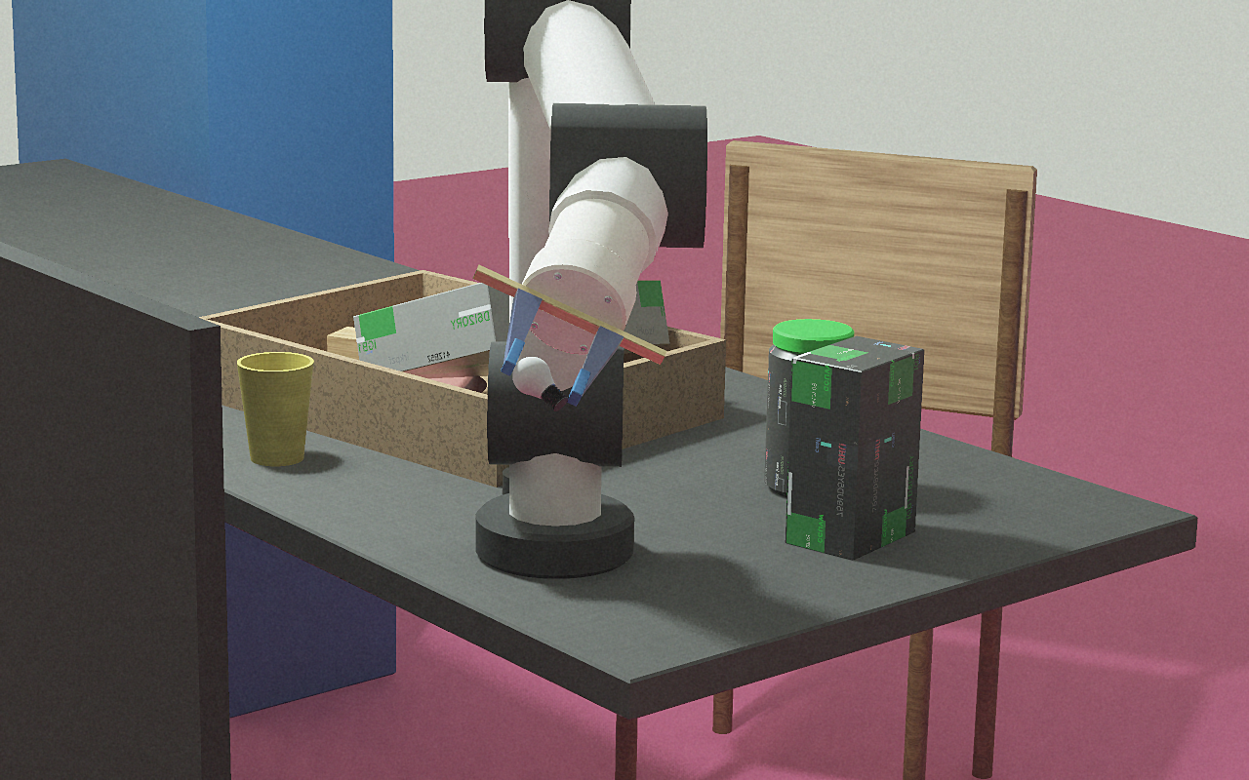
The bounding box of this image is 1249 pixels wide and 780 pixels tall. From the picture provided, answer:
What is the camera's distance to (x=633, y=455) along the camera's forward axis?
2253mm

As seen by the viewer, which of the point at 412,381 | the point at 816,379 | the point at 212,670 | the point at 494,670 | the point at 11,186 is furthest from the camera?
the point at 494,670

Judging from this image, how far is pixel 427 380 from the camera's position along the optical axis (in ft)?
7.208

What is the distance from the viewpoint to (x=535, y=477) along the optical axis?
6.378ft

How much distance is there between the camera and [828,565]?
1.980 metres

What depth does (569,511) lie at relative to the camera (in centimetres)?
195.1

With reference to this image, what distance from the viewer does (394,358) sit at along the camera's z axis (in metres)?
2.279

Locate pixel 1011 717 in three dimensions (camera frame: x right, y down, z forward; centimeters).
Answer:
(56.4, 47.7, 373.6)

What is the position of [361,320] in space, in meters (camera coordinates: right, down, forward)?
(-0.236, -0.063, 2.305)

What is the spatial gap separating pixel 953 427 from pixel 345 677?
180.7cm

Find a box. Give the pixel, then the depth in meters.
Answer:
(854, 447), 1.970 meters

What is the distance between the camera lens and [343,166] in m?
3.591

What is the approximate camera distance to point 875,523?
2010 mm

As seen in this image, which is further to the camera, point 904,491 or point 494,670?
point 494,670

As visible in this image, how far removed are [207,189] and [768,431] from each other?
4.985 feet

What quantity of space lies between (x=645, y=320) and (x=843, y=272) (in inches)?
43.89

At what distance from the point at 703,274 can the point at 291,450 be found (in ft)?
14.245

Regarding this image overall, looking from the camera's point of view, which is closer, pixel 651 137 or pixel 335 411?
pixel 651 137
